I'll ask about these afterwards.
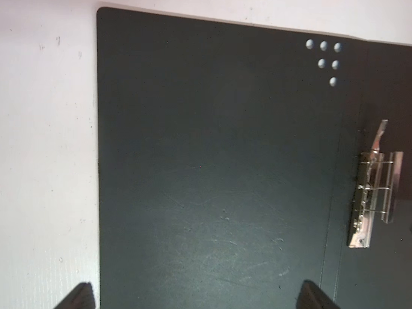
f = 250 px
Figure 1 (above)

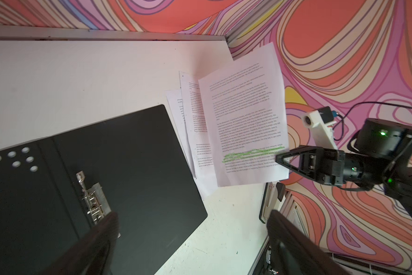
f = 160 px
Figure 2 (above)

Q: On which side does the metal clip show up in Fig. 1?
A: right
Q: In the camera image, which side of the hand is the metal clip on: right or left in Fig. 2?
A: left
